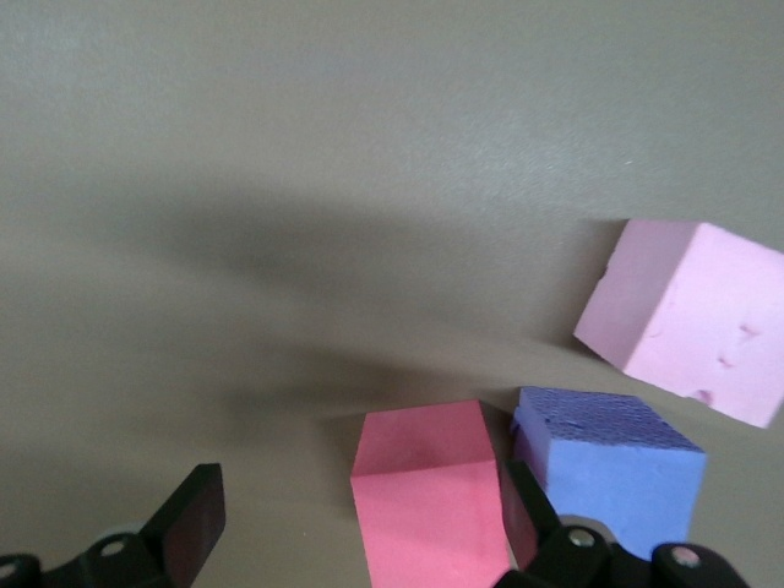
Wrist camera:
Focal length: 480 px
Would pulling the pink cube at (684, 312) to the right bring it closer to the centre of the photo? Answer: no
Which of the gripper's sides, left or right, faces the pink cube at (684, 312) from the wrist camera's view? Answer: right
